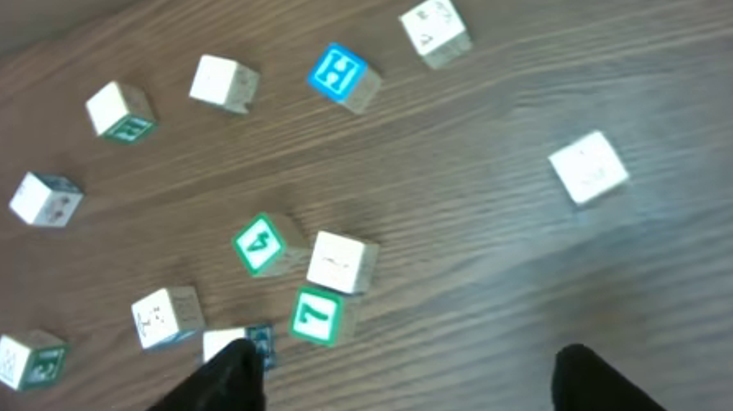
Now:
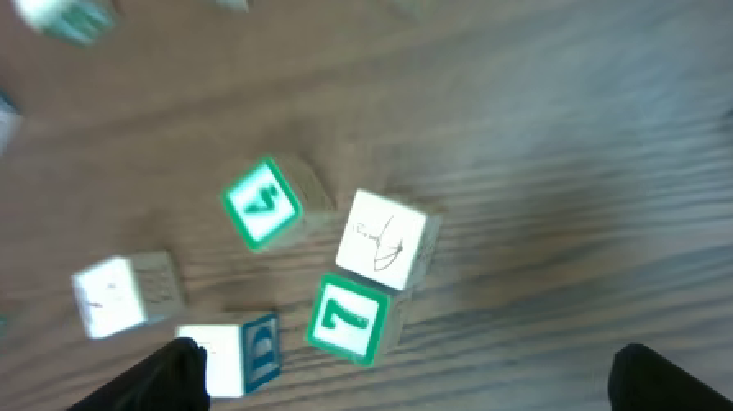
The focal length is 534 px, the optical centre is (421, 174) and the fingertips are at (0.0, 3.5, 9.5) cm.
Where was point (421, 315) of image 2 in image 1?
[368, 315]
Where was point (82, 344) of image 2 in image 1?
[129, 362]
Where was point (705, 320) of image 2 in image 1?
[546, 301]
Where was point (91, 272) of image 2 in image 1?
[142, 300]
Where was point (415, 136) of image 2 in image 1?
[359, 194]
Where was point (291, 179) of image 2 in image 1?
[278, 226]
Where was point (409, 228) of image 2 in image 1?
[353, 251]
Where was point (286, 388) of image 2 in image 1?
[279, 378]
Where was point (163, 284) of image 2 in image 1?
[191, 308]
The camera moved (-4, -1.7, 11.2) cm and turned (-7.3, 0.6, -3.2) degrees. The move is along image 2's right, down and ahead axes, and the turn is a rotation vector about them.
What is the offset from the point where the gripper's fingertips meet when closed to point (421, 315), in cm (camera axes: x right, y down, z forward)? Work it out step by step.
Match in image 1: (368, 315)
Lens distortion: small
Corrected for the turn = (368, 315) rotated by (7.3, -0.6, 3.2) degrees = (358, 241)
Disparity in y = 241 - 315 = -74 px
Pixels from centre = 241 - 174 = 67 px
Depth = (focal length · move down - pixels from centre · move ahead) / disparity = (534 · (-1.7) - 67 · 11.2) / (-74) = (-907.8 - 750.4) / (-74) = -1658.2 / (-74) = 22.4 cm
Right of the camera = (x - centre x) · depth / focal length = (421 - 421) · 22.4 / 534 = 0.0 cm
Down from the camera = (y - centre y) · depth / focal length = (315 - 174) · 22.4 / 534 = 5.9 cm
From the fingertips = (right, down, depth) - fingertips = (0.0, 5.9, 22.4) - (0.0, 3.5, 9.5) = (0.0, 2.4, 12.9) cm
If I closed now, would that point be between the fingertips? no
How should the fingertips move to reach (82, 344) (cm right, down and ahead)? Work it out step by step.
Match in image 1: (129, 362)
Lens distortion: small
Corrected for the turn = (129, 362) rotated by (7.3, -0.6, 3.2) degrees = (124, 273)
Disparity in y = 273 - 344 = -71 px
Pixels from centre = 273 - 174 = 99 px
Depth = (focal length · move down - pixels from centre · move ahead) / disparity = (534 · (-1.7) - 99 · 11.2) / (-71) = (-907.8 - 1108.8) / (-71) = -2016.6 / (-71) = 28.4 cm
Right of the camera ≈ -18.2 cm
Down from the camera ≈ 9.2 cm
From the fingertips = (right, down, depth) - fingertips = (-18.2, 9.2, 28.4) - (0.0, 3.5, 9.5) = (-18.2, 5.7, 18.9) cm
If I closed now, would that point be between the fingertips? no
